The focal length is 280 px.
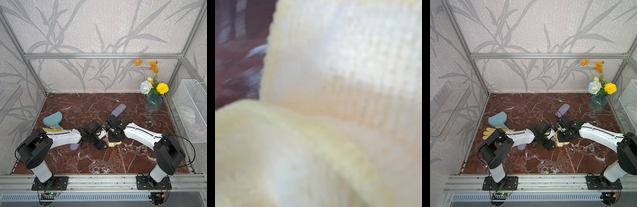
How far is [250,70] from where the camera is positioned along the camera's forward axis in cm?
15.7

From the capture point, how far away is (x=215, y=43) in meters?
0.158

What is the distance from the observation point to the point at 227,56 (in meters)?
0.158

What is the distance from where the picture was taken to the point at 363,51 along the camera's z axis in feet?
0.214

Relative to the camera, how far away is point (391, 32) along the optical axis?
0.063 m
